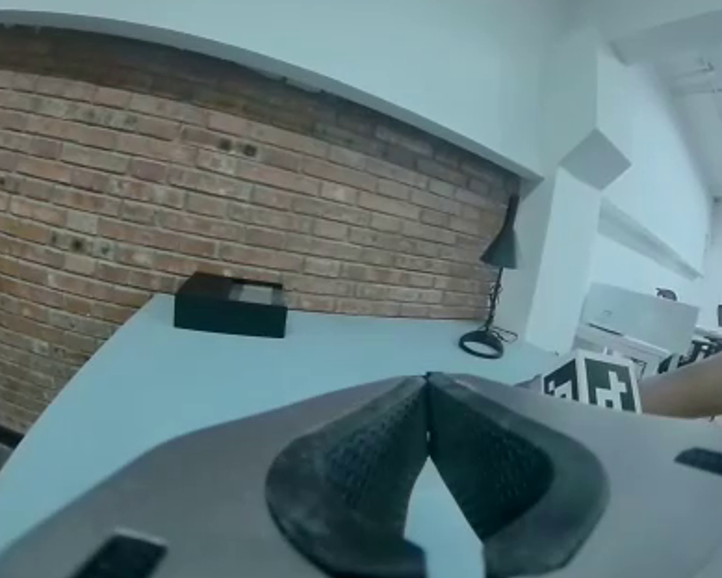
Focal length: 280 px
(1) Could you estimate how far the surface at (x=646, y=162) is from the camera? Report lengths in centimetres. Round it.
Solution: 123cm.
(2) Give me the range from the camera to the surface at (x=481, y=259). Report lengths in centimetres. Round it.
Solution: 78cm.
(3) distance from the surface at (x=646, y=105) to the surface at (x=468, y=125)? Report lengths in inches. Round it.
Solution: 76in.
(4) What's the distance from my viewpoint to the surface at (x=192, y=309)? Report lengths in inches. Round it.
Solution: 24in.
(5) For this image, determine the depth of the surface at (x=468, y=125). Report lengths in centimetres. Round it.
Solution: 77cm.
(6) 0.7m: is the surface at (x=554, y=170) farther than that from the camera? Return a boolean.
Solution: True
